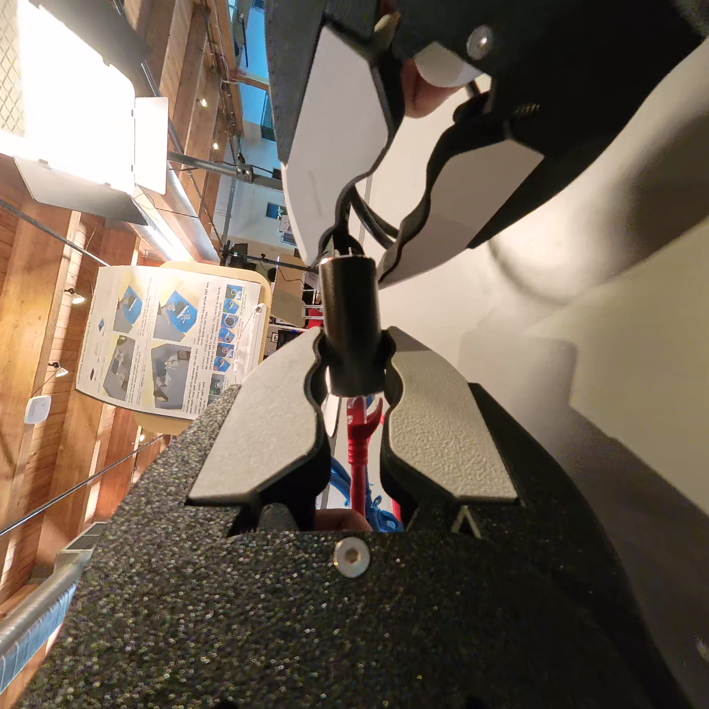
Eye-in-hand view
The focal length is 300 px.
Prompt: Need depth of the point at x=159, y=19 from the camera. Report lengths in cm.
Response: 410.8

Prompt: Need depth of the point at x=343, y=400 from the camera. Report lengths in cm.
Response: 48.7

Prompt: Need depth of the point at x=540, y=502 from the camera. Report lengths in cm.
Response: 6.1

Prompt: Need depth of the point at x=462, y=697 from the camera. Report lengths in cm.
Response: 3.7

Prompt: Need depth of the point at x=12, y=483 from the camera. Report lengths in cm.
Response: 265.3

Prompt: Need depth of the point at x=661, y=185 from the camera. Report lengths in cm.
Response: 9.7

